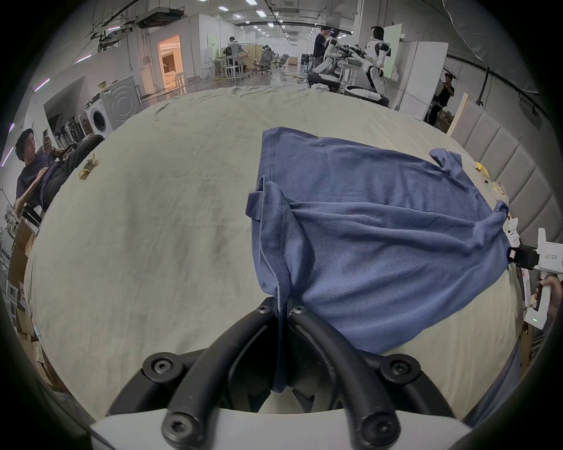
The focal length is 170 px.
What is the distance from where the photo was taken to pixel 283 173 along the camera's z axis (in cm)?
20.9

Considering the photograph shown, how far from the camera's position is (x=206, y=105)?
0.42 meters

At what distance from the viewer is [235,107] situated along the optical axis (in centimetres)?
39.1

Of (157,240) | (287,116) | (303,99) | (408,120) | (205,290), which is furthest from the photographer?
(408,120)

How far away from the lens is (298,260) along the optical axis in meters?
0.13

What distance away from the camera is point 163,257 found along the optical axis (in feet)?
0.47

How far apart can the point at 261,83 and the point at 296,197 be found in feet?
14.50

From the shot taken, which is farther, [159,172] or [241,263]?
[159,172]

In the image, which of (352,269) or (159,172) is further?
(159,172)

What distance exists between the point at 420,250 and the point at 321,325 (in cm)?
16.0

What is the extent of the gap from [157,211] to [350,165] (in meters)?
0.28

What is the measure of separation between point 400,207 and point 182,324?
0.26 meters

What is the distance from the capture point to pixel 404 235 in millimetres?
150

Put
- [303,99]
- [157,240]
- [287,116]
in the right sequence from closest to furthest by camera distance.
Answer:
[157,240]
[287,116]
[303,99]

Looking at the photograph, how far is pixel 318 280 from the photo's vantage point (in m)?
0.13

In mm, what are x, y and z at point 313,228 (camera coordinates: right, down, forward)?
(30, 2, 156)

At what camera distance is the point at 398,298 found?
0.12 metres

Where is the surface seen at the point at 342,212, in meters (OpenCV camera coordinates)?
(0.064, -0.014, 0.168)

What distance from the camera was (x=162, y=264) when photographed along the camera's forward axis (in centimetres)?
13.9

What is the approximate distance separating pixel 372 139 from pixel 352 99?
485 millimetres

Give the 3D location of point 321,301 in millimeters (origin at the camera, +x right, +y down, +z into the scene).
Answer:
(31, 60, 121)

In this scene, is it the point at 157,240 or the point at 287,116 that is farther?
the point at 287,116

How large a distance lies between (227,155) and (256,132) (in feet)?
0.29
